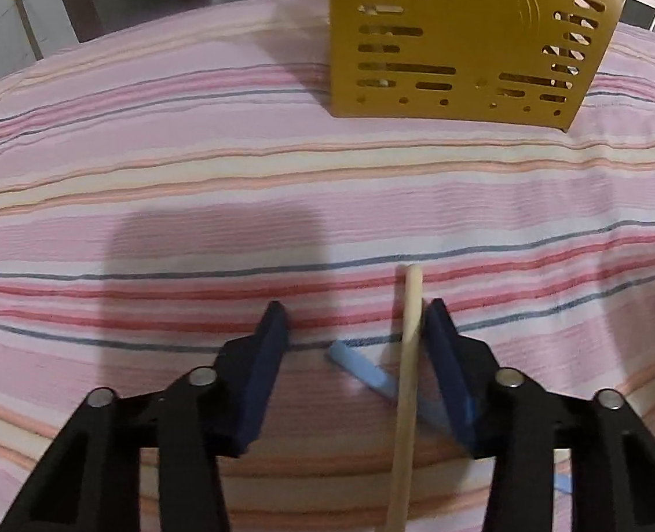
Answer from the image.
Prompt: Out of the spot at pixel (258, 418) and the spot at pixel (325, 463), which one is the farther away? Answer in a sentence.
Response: The farther one is the spot at pixel (325, 463).

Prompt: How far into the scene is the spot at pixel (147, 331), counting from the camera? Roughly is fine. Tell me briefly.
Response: Roughly 129 millimetres.

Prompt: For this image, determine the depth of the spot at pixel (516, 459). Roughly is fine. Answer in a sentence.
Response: The spot at pixel (516, 459) sits about 53 millimetres away.

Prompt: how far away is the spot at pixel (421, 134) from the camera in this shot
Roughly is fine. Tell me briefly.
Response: Looks like 171 millimetres.

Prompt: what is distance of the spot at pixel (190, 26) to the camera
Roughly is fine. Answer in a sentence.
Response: It's roughly 239 millimetres from the lens.

